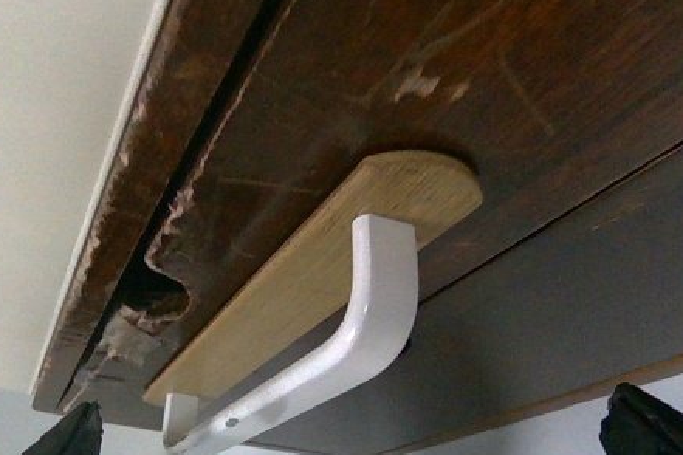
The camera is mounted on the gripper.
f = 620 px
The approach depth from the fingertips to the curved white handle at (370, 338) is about 1.7 centimetres.
